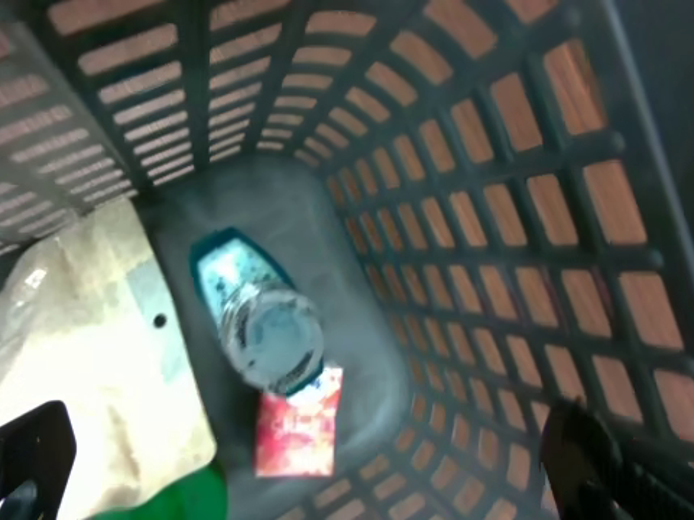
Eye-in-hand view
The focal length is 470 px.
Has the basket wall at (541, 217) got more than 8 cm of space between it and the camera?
yes
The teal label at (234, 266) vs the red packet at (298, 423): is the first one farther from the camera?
no
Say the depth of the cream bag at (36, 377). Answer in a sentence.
The z-distance from the camera to the cream bag at (36, 377) is 21.6 cm.
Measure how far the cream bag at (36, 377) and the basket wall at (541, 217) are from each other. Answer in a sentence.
From the cream bag at (36, 377) to the basket wall at (541, 217) it is 23.7 cm.
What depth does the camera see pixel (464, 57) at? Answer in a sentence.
From the look of it, pixel (464, 57) is 16.6 cm from the camera.
